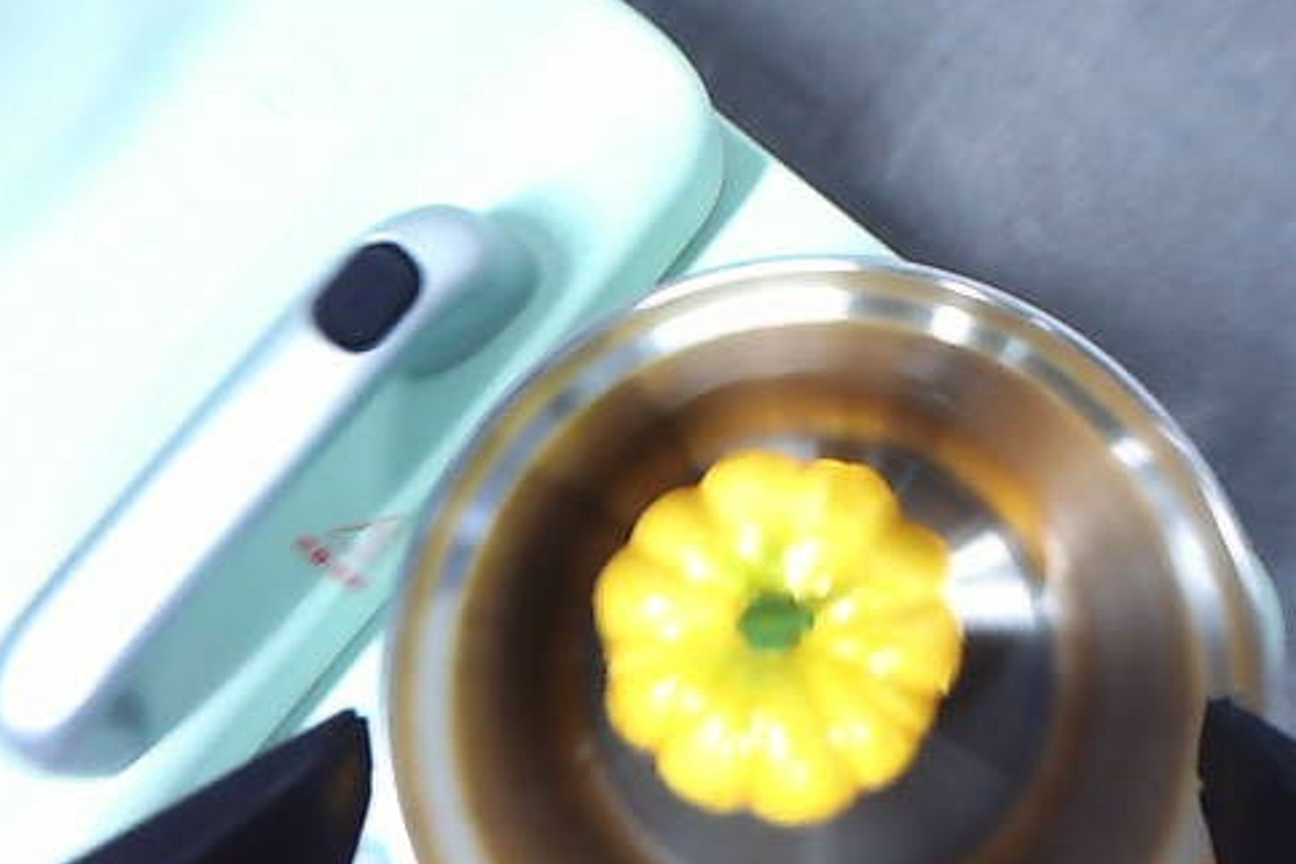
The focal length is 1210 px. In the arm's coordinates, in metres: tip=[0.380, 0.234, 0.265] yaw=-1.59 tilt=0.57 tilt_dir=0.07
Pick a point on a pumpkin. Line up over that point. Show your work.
Pumpkin: at (776, 634)
Spot straight below the gripper: (815, 723)
Offset right in the image ≈ -0.008 m
Offset up in the image ≈ 0.017 m
Image right, in the arm's axes = (cos(yaw), sin(yaw)) = (cos(-1.59), sin(-1.59)) = (-0.019, -1.000)
Image up, in the arm's axes = (-sin(yaw), cos(yaw)) = (1.000, -0.019)
Move = offset right * image right + offset up * image up = -0.008 * (-0.019, -1.000) + 0.017 * (1.000, -0.019) = (0.017, 0.008) m
New position = tip + move = (0.380, 0.234) + (0.017, 0.008) = (0.397, 0.242) m
Length of the move = sqrt(0.017^2 + 0.008^2) = 0.019 m
Already lined up (within 0.02 m)? 0.019 < 0.02, so yes
